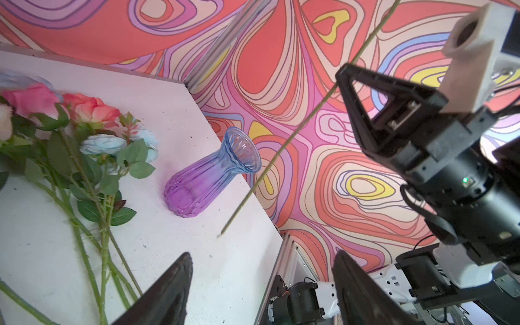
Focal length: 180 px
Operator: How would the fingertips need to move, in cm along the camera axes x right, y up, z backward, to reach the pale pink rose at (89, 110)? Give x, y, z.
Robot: (-32.1, 13.7, -24.4)
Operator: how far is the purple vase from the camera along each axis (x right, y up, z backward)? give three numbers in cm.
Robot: (-14.7, -5.8, -38.5)
